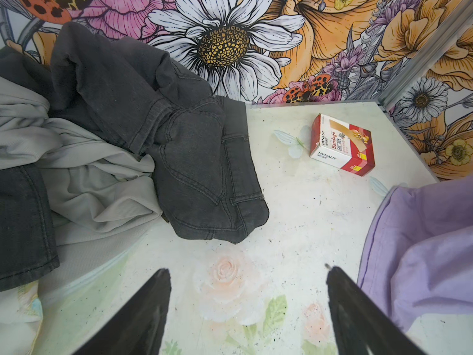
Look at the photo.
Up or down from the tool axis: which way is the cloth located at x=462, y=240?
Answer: down
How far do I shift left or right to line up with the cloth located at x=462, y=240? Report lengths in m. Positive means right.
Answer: +0.325
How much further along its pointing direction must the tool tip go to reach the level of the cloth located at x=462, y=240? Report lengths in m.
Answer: 0.168
